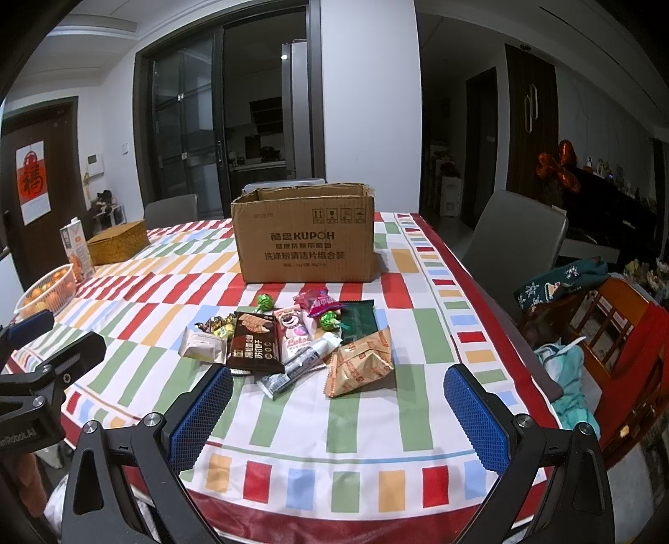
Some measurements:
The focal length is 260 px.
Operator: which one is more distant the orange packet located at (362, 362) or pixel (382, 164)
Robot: pixel (382, 164)
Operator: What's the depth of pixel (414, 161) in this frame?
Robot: 140.6 cm
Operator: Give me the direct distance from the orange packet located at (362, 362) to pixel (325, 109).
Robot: 154.0 cm
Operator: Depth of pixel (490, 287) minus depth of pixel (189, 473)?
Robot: 61.6 cm
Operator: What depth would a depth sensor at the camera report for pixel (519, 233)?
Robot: 66.2 cm
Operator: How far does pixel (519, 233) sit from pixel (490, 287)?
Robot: 21.6 cm
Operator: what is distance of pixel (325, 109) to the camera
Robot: 127.6 cm
